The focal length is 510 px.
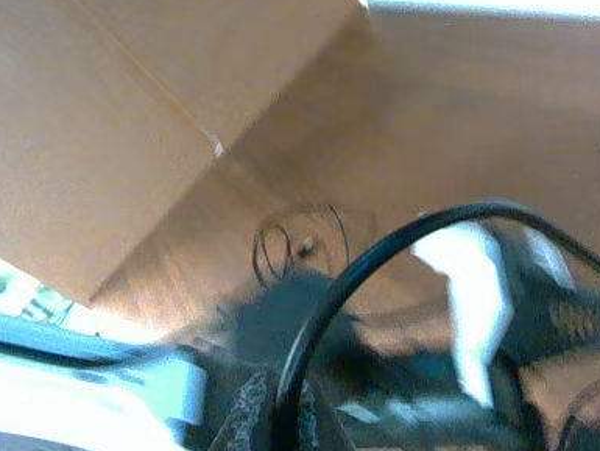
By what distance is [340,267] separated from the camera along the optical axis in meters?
0.643

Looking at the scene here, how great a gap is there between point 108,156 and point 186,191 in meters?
0.166

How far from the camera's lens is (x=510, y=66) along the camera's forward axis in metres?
0.678

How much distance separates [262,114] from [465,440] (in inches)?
33.11

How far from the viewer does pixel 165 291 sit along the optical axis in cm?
83.8

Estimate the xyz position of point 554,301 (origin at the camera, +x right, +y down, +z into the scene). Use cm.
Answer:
(14.6, 4.4, 29.5)

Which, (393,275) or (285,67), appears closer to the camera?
(393,275)

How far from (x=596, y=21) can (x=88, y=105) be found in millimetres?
777

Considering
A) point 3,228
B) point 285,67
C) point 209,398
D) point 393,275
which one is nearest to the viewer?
point 209,398

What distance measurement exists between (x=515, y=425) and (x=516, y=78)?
54.0 centimetres

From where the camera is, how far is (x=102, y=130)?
88.5 cm

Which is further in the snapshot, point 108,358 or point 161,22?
point 161,22

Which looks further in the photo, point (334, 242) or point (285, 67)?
point (285, 67)

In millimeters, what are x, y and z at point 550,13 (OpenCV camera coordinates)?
(346, -293, 691)

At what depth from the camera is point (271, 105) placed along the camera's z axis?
3.339 feet

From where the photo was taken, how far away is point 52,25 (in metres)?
0.791

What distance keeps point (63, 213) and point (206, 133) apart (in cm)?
30.2

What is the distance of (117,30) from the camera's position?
84.1 cm

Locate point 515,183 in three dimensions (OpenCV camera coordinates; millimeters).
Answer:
(238, -47, 564)

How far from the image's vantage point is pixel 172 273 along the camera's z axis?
861 millimetres

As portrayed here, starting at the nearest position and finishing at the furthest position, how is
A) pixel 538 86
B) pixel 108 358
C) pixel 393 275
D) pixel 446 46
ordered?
pixel 108 358
pixel 393 275
pixel 538 86
pixel 446 46

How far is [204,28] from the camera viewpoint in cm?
91.0

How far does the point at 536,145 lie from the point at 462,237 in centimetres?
40.2
